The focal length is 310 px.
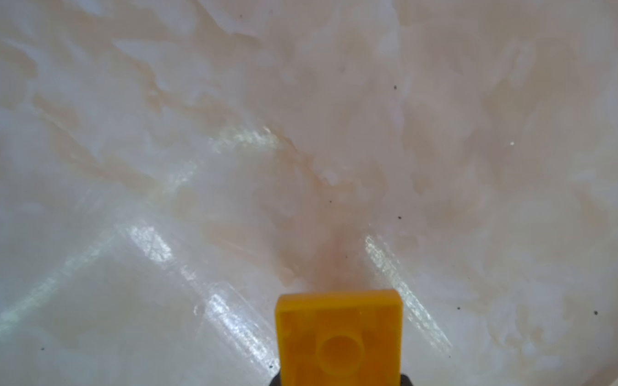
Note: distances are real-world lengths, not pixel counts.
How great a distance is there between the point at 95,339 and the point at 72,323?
0.40 inches

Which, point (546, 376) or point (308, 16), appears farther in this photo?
point (546, 376)

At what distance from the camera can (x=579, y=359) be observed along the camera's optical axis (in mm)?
132

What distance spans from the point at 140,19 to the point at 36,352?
12.4 centimetres

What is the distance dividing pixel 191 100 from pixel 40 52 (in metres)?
0.047

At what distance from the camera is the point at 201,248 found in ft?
0.402

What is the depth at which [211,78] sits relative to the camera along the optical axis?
4.46 inches

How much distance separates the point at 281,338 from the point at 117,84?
96 mm

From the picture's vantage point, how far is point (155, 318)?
4.98 inches

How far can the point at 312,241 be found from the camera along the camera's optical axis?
122 millimetres

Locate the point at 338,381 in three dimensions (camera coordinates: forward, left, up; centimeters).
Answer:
(7.7, -0.8, -4.6)

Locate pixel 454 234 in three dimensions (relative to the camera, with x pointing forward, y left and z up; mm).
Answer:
(122, -61, -16)

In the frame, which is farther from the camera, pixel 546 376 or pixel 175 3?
pixel 546 376

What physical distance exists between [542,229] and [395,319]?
0.094 metres

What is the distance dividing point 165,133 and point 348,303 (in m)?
0.086

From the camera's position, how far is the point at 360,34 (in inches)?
4.37

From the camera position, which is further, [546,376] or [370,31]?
[546,376]

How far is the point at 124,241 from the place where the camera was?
0.399 ft

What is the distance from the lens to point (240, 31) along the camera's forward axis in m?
0.111

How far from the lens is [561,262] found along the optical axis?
0.124 meters

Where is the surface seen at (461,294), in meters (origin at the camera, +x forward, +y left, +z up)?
(0.126, -0.067, -0.042)
